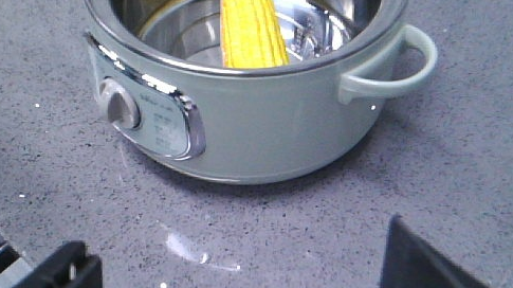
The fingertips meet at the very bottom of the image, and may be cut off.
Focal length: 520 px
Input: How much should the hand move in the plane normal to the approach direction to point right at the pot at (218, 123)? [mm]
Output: 11 mm to the left, 42 mm down
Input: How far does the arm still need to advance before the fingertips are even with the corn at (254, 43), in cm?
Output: 28.4 cm
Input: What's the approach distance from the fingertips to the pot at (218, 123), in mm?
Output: 219 mm
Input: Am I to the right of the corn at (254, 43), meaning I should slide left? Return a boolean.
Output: false
